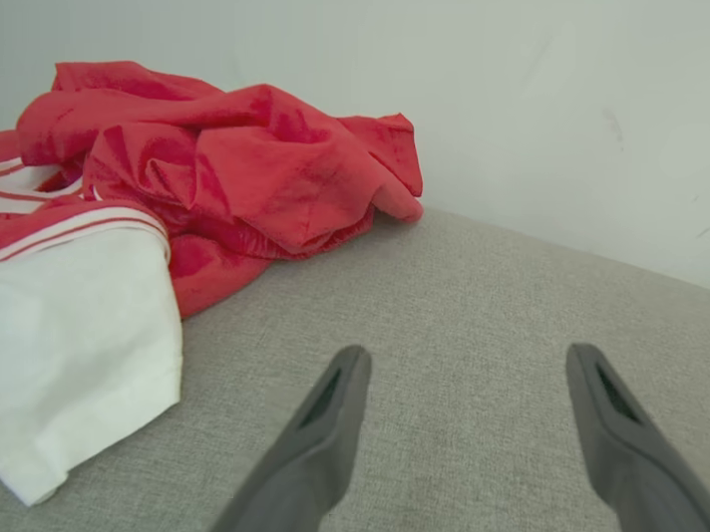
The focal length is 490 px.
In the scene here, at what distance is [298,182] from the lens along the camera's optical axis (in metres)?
0.255

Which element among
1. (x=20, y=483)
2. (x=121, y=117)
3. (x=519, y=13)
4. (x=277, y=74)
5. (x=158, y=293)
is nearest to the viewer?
(x=20, y=483)

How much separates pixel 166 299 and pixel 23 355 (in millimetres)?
51

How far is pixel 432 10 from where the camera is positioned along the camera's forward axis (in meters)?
0.497

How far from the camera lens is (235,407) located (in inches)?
8.39

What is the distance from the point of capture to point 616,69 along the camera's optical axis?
1.549 ft

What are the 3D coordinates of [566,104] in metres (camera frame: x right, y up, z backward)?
(0.222, 0.174, -0.502)

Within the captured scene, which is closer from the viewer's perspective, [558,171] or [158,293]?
[158,293]

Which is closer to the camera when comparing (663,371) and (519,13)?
(663,371)

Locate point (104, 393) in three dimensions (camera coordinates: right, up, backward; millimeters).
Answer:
(-89, -46, -194)

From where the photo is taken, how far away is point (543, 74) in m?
0.495

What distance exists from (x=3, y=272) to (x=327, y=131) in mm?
145

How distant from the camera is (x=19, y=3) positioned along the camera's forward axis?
0.617 meters

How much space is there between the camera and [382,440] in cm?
20.6

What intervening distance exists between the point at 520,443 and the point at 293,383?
0.104 m

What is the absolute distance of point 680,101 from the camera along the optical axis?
0.468 m

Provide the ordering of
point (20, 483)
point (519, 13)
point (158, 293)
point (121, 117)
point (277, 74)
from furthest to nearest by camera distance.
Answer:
point (277, 74) > point (519, 13) > point (121, 117) > point (158, 293) > point (20, 483)

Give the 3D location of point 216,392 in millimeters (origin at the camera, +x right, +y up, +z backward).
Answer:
(-57, -53, -219)

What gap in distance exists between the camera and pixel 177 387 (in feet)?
0.674

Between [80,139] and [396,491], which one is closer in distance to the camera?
[396,491]

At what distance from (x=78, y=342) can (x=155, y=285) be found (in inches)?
1.45

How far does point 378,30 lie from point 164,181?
34.9cm

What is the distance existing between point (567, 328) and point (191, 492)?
0.213 meters
